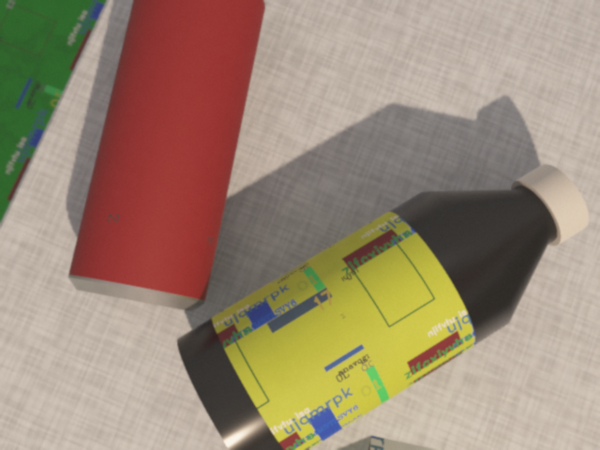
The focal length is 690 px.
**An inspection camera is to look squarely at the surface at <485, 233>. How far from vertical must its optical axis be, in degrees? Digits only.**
30

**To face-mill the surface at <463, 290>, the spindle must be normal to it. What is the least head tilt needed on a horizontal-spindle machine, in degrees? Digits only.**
74

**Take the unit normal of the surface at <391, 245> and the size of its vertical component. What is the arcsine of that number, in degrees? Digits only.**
53

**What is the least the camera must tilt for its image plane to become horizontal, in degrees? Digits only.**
9

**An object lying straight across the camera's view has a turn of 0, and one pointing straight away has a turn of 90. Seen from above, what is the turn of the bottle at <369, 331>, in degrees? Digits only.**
31

